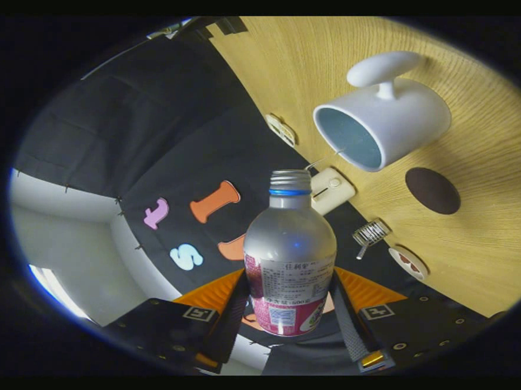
The breadth of the bottle is about 0.057 m.
From where the picture was taken, the bottle is about 0.105 m away.
